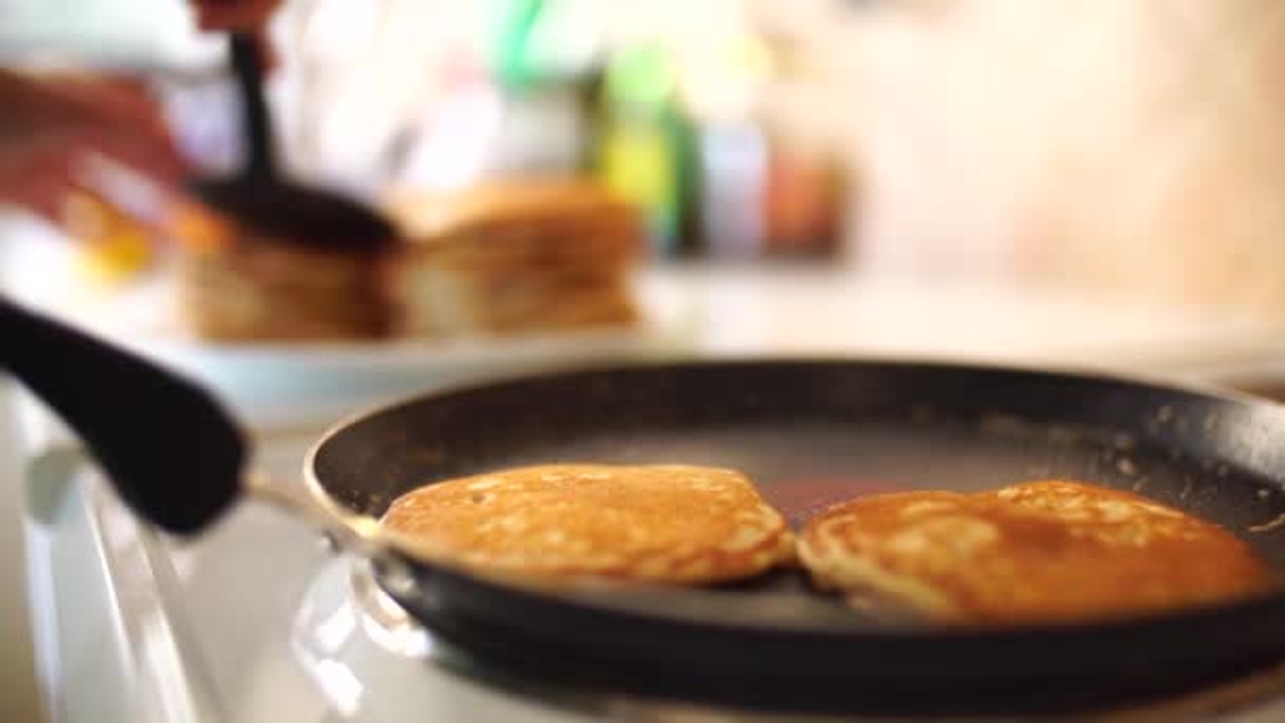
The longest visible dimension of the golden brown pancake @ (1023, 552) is 12.3 cm.
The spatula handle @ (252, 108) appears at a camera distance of 73.3 cm.
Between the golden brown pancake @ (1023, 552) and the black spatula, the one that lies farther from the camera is the black spatula.
